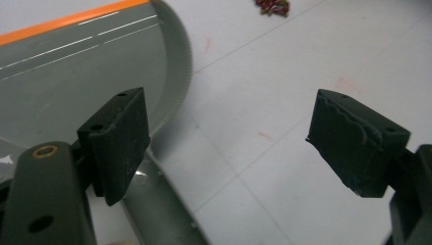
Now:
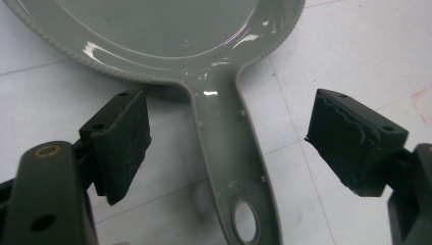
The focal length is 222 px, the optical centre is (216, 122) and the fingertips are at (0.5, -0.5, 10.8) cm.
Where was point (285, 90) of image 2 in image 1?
[211, 136]
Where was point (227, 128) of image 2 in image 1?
[154, 190]
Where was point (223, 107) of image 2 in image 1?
[147, 173]
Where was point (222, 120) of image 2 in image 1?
[149, 185]
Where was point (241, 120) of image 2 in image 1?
[162, 181]
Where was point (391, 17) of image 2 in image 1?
[281, 49]
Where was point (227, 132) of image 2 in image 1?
[155, 194]
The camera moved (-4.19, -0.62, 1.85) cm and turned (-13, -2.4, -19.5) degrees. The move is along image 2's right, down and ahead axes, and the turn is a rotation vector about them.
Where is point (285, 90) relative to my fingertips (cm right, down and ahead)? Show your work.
Same point in image 1: (211, 136)
Lens distortion: small
Without the rotation = (211, 136) rotated by (13, 2.4, 19.5) degrees = (224, 85)
Disparity in x = 224 - 285 = -61 px
Pixels from centre = 224 - 216 = 8 px
Depth = (focal length · move right - pixels from centre · move ahead) / disparity = (222 · (-4.19) - 8 · 1.85) / (-61) = (-930.18 - 14.8) / (-61) = -944.98 / (-61) = 15.5 cm
Right of the camera = (x - centre x) · depth / focal length = (285 - 216) · 15.5 / 222 = 4.8 cm
Down from the camera = (y - centre y) · depth / focal length = (90 - 122) · 15.5 / 222 = -2.2 cm
Offset = (right, down, depth) - fingertips = (4.8, -2.2, 15.5) - (0.5, -0.5, 10.8) = (4.3, -1.7, 4.7) cm
Between the fingers? no
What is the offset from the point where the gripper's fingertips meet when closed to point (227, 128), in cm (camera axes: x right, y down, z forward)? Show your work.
Same point in image 1: (154, 190)
Lens distortion: small
Without the rotation = (154, 190) rotated by (13, 2.4, 19.5) degrees = (156, 116)
Disparity in x = 156 - 227 = -71 px
Pixels from centre = 156 - 216 = -60 px
Depth = (focal length · move right - pixels from centre · move ahead) / disparity = (222 · (-4.19) - (-60) · 1.85) / (-71) = (-930.18 - (-111)) / (-71) = -819.18 / (-71) = 11.5 cm
Right of the camera = (x - centre x) · depth / focal length = (227 - 216) · 11.5 / 222 = 0.6 cm
Down from the camera = (y - centre y) · depth / focal length = (128 - 122) · 11.5 / 222 = 0.3 cm
Offset = (right, down, depth) - fingertips = (0.6, 0.3, 11.5) - (0.5, -0.5, 10.8) = (0.1, 0.8, 0.7) cm
Between the fingers? yes
